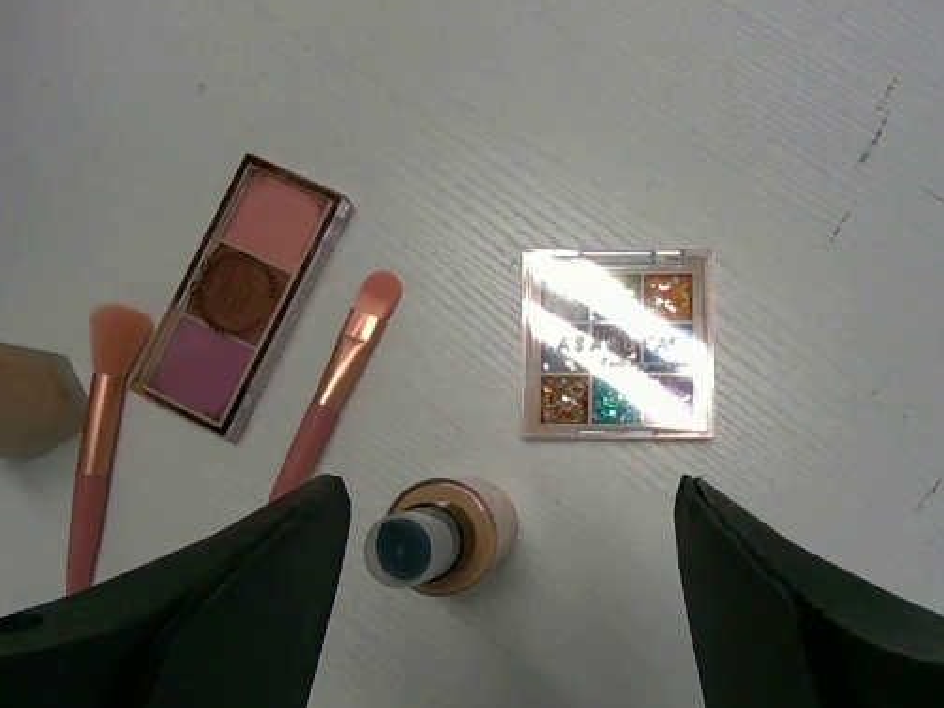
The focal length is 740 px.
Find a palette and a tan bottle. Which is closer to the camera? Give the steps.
Palette: at (279, 223), depth ~ 29.0 cm
Tan bottle: at (10, 402), depth ~ 25.6 cm
Compare the depths: 25.6 < 29.0
Closer: tan bottle
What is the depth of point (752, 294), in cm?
27.8
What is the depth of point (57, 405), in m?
0.28
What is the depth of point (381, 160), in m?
0.29
